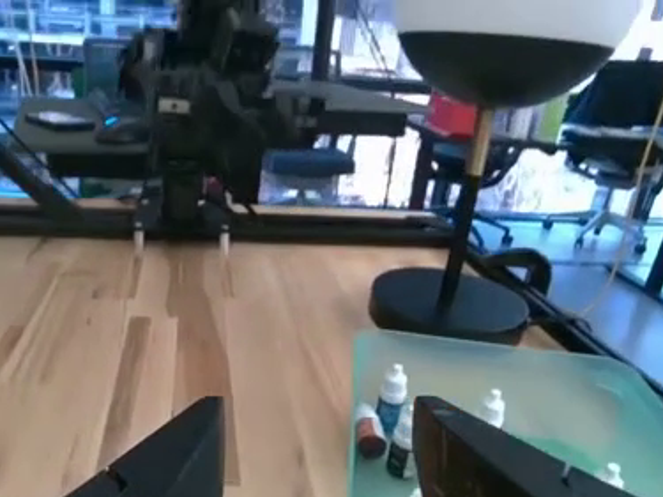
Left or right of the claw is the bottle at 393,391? right
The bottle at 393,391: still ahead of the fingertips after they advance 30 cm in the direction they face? no
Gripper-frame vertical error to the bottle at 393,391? down by 12.6 cm
